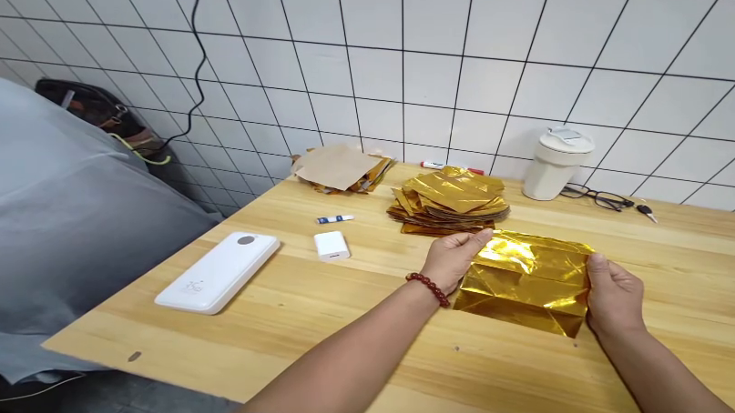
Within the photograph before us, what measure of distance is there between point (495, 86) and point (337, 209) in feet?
1.264

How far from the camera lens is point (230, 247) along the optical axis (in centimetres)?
42.7

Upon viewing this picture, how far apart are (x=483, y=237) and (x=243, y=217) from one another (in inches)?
15.46

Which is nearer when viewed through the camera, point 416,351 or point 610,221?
point 416,351

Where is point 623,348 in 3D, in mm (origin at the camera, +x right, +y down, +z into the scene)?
(261, 191, 222)

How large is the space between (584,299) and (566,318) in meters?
0.038

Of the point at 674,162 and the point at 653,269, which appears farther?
the point at 674,162

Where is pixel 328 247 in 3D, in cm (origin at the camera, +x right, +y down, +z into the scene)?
(-5.3, 8.0, 42.7)

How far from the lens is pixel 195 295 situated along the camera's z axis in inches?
14.27

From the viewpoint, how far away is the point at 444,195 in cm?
51.9

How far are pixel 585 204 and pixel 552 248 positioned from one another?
0.291 m

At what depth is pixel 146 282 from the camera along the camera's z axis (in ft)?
1.404

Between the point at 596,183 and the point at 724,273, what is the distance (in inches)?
11.86

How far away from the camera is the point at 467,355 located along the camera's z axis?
0.270 m

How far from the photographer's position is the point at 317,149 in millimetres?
658

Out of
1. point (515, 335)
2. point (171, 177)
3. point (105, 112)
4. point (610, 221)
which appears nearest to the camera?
point (515, 335)

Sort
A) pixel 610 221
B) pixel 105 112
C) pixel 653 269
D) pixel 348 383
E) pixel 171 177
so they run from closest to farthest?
pixel 348 383 < pixel 653 269 < pixel 610 221 < pixel 105 112 < pixel 171 177

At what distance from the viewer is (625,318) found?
0.232m

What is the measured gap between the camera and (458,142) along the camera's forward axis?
0.597 metres

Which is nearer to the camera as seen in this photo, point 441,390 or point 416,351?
point 441,390

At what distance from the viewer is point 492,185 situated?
1.743 ft

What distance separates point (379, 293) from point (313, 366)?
14.2 cm

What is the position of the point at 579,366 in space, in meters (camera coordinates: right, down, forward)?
(0.227, 0.227, 0.241)
